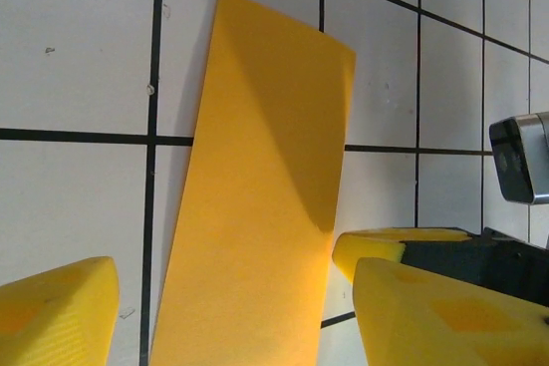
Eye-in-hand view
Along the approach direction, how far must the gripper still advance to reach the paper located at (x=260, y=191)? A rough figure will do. I'd say 9 cm.
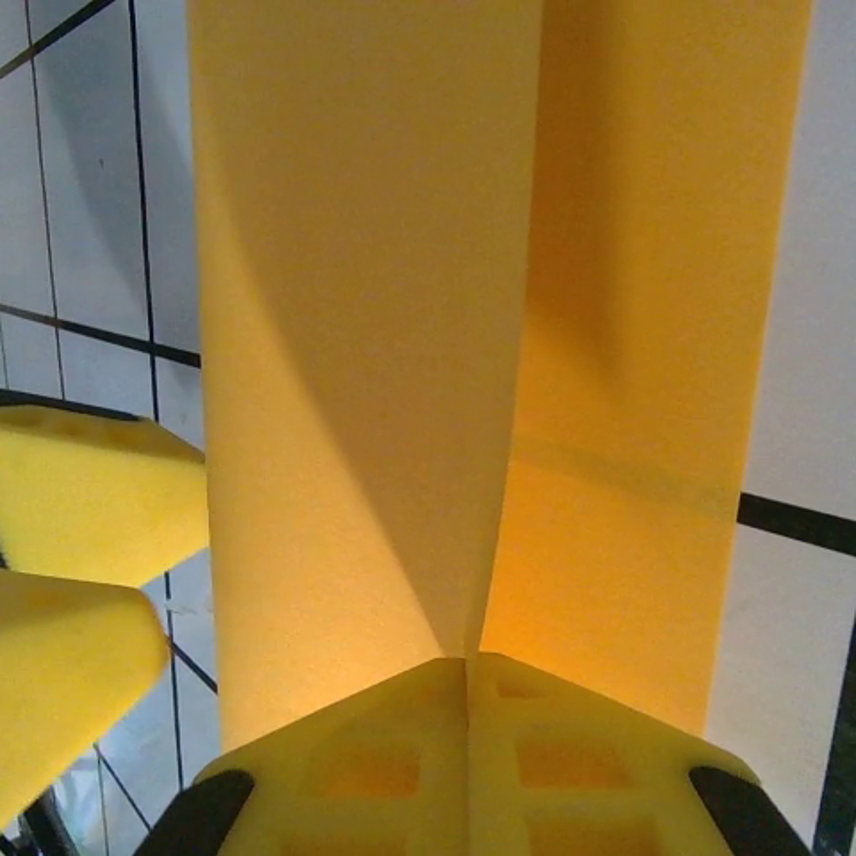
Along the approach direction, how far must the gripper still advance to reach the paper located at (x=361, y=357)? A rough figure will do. I'd say 3 cm.
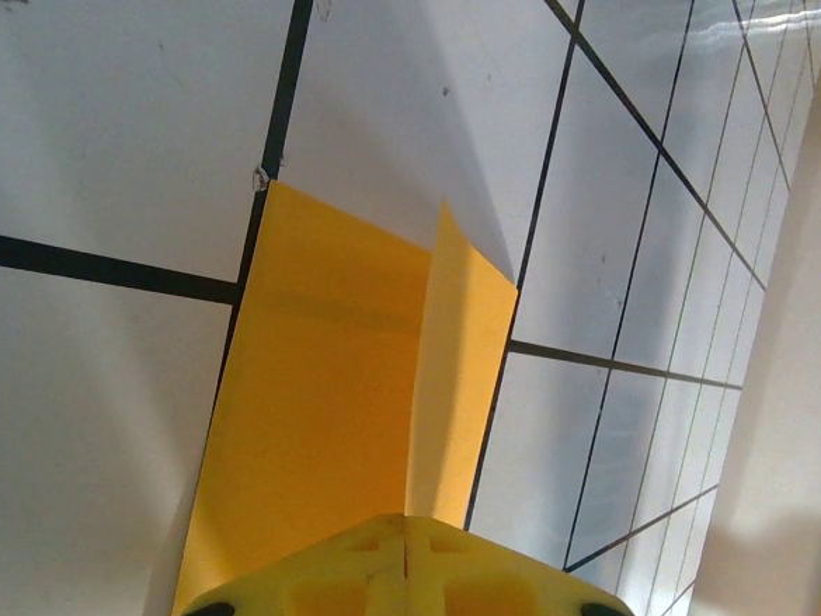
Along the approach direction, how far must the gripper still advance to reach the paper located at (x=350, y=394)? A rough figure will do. I'd say 4 cm.
